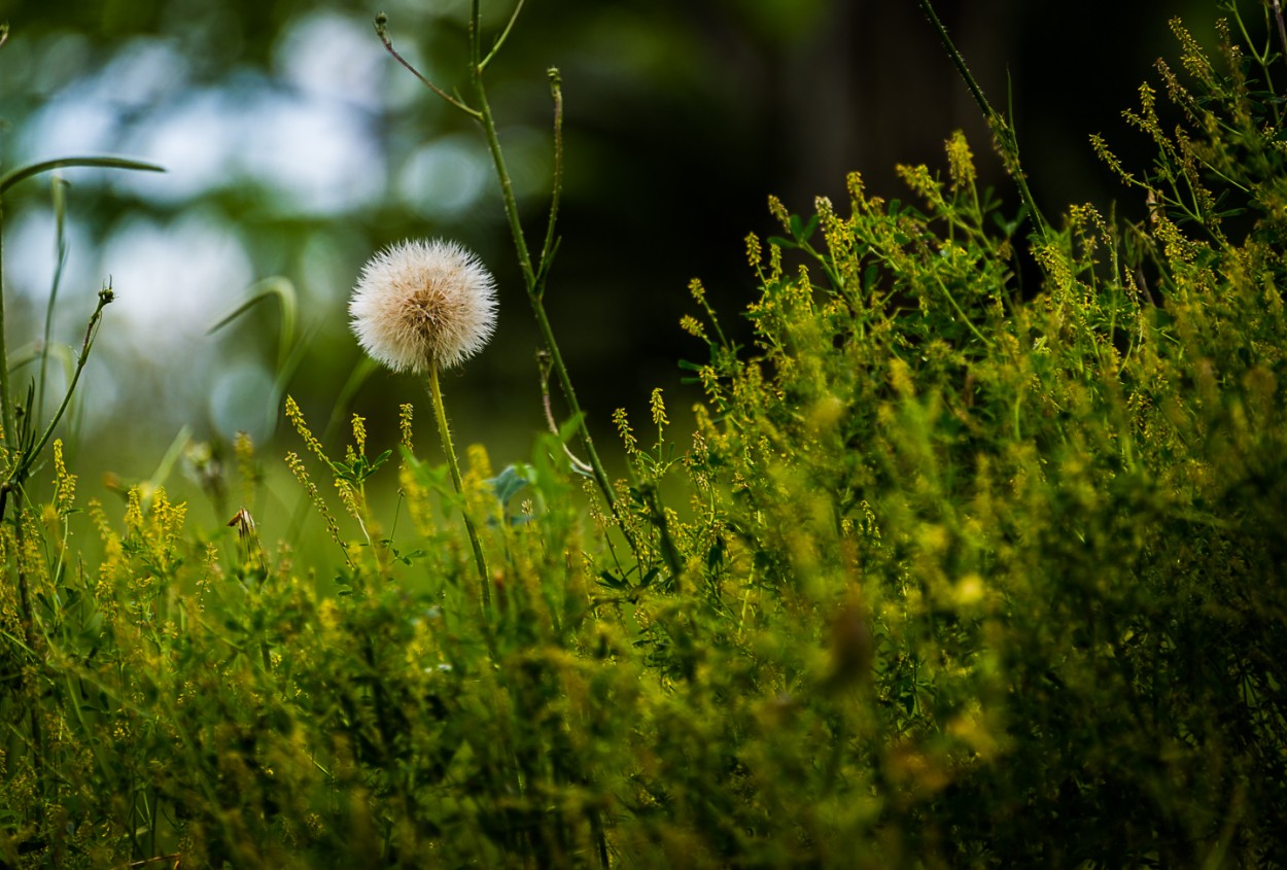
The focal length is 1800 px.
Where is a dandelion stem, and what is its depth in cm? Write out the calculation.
Pixel: (457, 482)
Edge pixels: (428, 369), (490, 607)
Span in the image = √((490 - 428)² + (607 - 369)²) = 246 px
Actual span ≈ 8.0 cm
Depth = focal length × actual span / span in the image = 1800 × 8.0 / 246 = 58.5 cm
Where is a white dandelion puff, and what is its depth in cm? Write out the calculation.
Pixel: (423, 305)
Edge pixels: (351, 318), (494, 292)
Span in the image = √((494 - 351)² + (318 - 292)²) = 145 px
Actual span ≈ 5.1 cm
Depth = focal length × actual span / span in the image = 1800 × 5.1 / 145 = 63.3 cm
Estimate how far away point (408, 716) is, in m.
0.492
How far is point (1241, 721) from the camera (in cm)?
51.9
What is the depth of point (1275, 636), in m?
0.514
